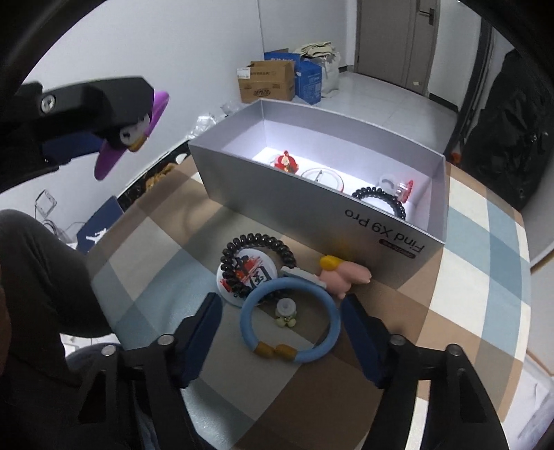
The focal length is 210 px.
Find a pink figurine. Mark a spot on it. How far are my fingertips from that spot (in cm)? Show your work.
Where the fingertips would meet: pixel (284, 299), depth ≈ 12.9 cm
Pink figurine: pixel (339, 274), depth ≈ 12.5 cm
Forward = object depth − fingertip depth = 12.5 − 12.9 = -0.4 cm
Right of the fingertips ≈ 3.3 cm
Down from the fingertips ≈ -1.6 cm
Straight-line distance = √(forward² + right² + down²) = √((-0.4)² + 3.3² + (-1.6)²) = 3.7 cm
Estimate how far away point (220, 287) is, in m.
0.139
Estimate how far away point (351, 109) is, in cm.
115.7
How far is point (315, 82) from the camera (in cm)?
104.2
